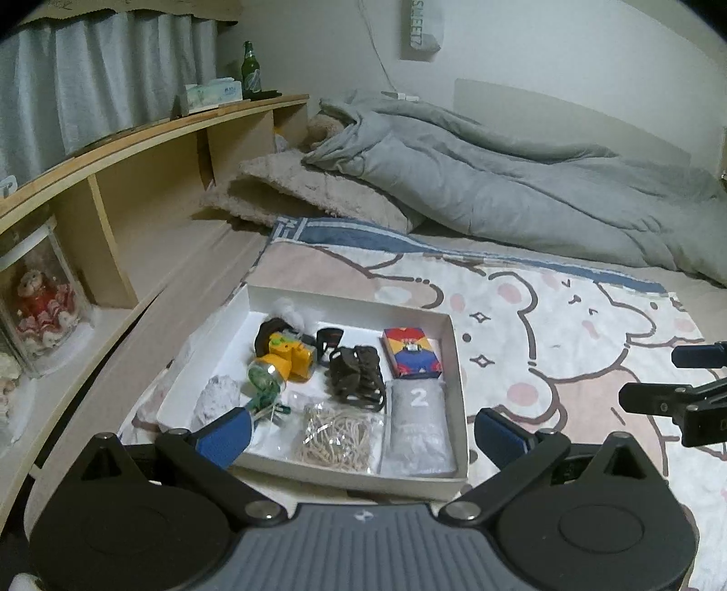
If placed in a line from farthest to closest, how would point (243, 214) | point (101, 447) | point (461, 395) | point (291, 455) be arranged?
point (243, 214)
point (461, 395)
point (291, 455)
point (101, 447)

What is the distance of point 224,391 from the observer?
0.349 meters

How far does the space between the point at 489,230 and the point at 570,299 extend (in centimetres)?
29.1

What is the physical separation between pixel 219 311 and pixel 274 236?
0.975ft

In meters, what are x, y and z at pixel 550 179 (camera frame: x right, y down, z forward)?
(0.525, -0.429, 0.779)

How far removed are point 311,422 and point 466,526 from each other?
11.83 inches

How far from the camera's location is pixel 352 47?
95.0cm

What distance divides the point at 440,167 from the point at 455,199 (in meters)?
0.095

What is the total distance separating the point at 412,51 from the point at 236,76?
681 millimetres

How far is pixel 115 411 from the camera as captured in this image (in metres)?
0.372

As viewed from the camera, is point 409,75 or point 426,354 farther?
point 409,75

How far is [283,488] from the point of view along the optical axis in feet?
1.024

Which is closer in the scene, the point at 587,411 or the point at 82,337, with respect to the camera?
the point at 587,411

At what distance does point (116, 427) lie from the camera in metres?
0.353

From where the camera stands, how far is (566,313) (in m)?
0.545

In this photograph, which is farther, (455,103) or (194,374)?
(455,103)

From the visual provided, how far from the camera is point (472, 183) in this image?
0.772 meters

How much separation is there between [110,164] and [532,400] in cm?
72.4

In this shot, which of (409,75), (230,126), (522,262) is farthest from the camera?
(409,75)

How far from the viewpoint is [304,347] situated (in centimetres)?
40.7

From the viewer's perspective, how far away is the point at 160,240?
717 mm

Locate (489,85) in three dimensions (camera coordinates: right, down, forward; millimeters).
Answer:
(471, -924, 956)

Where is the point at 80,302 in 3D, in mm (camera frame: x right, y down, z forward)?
(-493, -53, 438)
